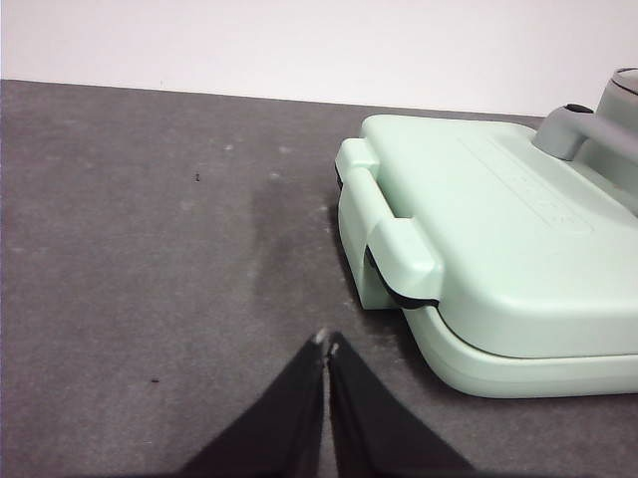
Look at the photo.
how far apart the spot at pixel (492,371) and the chrome handle seen at (583,130)
In m, please. Answer in a sentence. distance from the spot at pixel (492,371) to the chrome handle seen at (583,130) is roughly 0.196 m
does the camera sit more than 0.2 m from the chrome handle seen at (583,130) yep
What's the camera's distance to the griddle cover seen at (517,190) in m? Answer in a sentence. The z-distance from the camera to the griddle cover seen at (517,190) is 0.289 m.
camera to the spot at pixel (515,278) distance pls
In m, please. Answer in a sentence. The spot at pixel (515,278) appears at a camera distance of 0.213 m.
State how much farther from the camera the spot at pixel (60,350) is than the spot at pixel (492,371). In m, please. Answer in a sentence. With the spot at pixel (492,371) set to zero depth, the spot at pixel (60,350) sits at 0.034 m.
